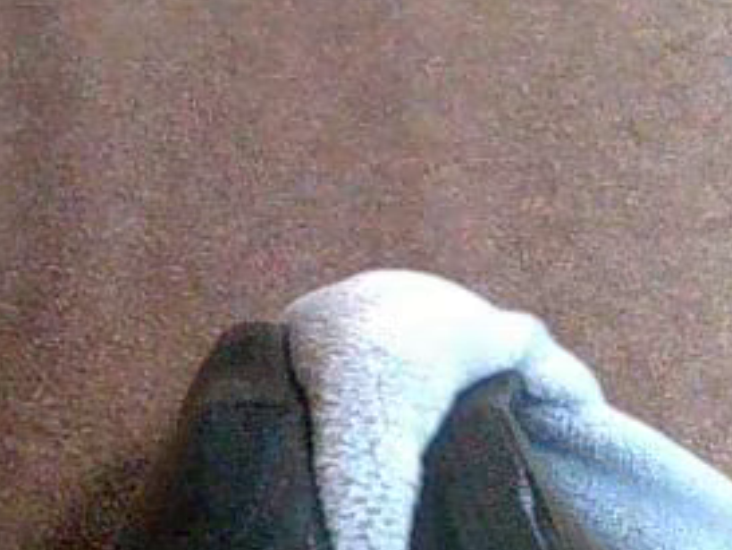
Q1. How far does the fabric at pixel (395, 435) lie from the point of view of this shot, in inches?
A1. Looks like 2.9 in.

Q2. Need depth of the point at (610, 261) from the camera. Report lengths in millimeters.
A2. 165 mm, roughly.

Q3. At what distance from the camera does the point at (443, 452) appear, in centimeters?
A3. About 7.5 cm.

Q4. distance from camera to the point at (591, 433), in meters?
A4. Maybe 0.104 m.

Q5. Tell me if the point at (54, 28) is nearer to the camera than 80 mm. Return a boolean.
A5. False

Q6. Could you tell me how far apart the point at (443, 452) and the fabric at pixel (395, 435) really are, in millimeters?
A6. My estimate is 4 mm.

